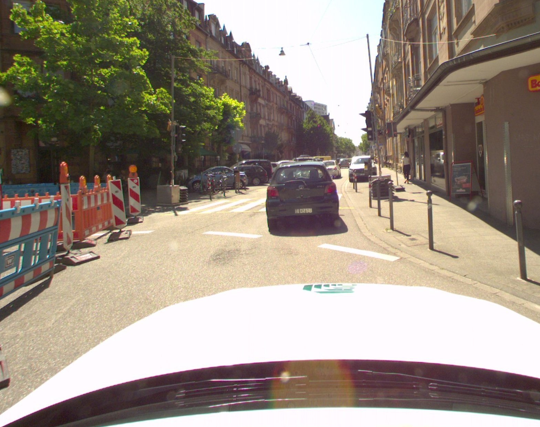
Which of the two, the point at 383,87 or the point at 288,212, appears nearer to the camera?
the point at 288,212

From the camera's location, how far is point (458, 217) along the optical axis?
6919 millimetres

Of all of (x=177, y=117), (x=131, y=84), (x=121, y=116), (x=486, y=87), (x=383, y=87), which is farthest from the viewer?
(x=383, y=87)

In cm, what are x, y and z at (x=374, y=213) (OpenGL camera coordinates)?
(273, -2, -851)

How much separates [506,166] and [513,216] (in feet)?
3.19

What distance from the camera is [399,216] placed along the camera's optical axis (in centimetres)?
788

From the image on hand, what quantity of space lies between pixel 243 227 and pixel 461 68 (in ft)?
18.8

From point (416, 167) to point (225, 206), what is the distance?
860cm

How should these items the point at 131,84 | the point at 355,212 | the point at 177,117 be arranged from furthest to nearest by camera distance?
the point at 177,117, the point at 131,84, the point at 355,212

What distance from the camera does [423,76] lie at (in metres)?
6.32

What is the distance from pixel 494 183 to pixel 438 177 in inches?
145

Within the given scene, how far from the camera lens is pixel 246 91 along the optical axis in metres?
51.9

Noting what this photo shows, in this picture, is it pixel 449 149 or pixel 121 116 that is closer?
pixel 449 149

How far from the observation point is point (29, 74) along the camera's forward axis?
533 inches

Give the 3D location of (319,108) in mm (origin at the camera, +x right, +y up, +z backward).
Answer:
(7212, 15119, -47228)

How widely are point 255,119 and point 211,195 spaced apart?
41369 mm

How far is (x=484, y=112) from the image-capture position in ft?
19.9

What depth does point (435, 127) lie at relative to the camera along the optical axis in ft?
33.6

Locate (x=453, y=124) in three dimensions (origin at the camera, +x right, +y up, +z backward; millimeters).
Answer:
(5832, 2730, -9578)

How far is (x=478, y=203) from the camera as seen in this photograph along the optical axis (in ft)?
26.8

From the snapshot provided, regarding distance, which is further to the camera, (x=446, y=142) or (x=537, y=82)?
(x=446, y=142)

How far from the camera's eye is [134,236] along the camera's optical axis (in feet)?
27.7

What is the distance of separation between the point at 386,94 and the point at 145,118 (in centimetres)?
1949
